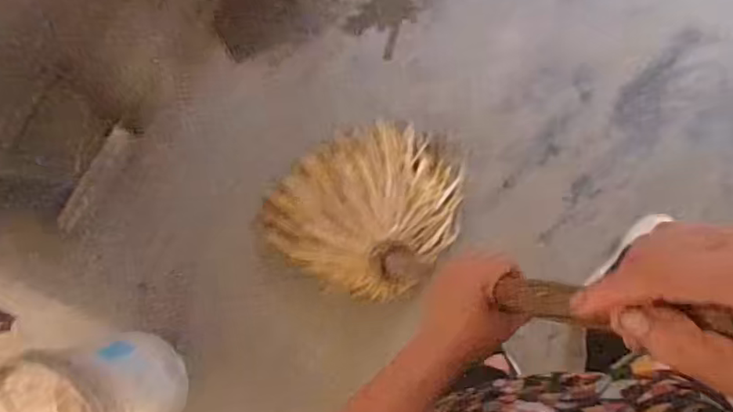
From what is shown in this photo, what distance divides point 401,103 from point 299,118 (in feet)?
0.790

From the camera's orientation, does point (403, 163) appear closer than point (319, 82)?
Yes

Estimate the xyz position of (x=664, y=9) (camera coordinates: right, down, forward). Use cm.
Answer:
(64.3, -42.3, 125.3)

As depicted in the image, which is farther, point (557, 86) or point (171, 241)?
point (171, 241)

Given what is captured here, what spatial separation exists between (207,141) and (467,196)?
2.061ft

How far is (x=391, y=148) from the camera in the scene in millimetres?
1291

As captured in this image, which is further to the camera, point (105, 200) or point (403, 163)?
point (105, 200)

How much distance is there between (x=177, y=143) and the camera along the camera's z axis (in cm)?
144.0

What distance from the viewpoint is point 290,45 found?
140.0 cm

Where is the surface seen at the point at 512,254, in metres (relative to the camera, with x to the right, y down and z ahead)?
(0.315, 0.105, 1.241)

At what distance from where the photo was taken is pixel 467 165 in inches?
50.50

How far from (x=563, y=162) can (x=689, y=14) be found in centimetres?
40.8

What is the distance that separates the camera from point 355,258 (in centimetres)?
120.4

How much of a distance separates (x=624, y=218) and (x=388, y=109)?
22.49 inches

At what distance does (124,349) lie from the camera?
125.4 cm

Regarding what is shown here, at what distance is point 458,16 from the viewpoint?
52.12 inches

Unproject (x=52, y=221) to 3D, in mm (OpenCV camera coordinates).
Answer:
(-698, 38, 1392)

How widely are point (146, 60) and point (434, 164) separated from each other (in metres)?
0.693

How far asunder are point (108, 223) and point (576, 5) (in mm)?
1168

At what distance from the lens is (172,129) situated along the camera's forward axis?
1.435m

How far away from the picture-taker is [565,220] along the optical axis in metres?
1.227
